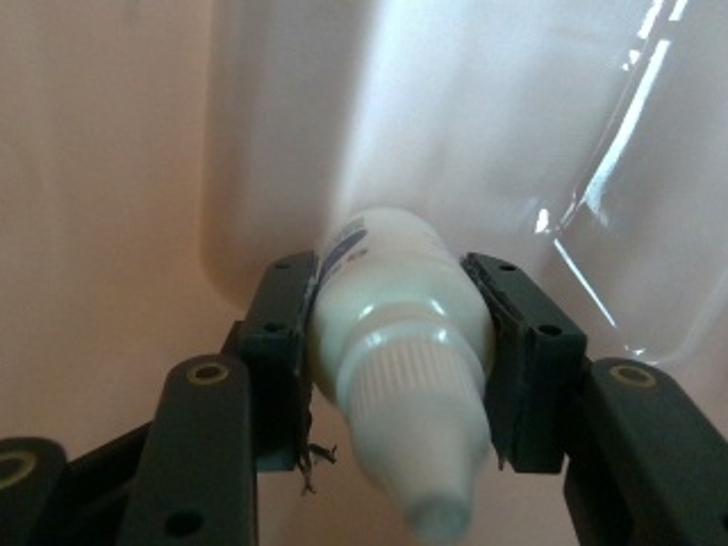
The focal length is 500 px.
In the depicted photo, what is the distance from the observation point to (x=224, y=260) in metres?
0.139

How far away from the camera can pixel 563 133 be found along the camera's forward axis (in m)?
0.118

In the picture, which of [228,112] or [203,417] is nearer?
[203,417]

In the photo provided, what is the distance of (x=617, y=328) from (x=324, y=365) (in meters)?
0.099

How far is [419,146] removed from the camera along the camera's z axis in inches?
4.79

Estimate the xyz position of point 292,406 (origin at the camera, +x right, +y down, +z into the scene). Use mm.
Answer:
(-12, 21, 78)

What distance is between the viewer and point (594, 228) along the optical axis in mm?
129

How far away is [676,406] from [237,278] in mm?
108

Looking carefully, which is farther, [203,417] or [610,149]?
[610,149]

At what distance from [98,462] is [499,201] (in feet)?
0.339

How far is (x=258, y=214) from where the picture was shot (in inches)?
5.18

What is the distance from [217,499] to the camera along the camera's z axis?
0.051 metres

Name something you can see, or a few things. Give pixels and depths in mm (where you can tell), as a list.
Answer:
- pink inner wall (30, 171)
- small white bottle (394, 308): 77 mm

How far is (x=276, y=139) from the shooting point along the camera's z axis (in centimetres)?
12.2

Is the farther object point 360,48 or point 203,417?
point 360,48

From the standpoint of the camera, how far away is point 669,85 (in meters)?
0.112

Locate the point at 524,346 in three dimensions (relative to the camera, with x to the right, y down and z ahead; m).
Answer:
(0.025, 0.012, 0.078)

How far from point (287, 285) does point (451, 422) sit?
0.138ft
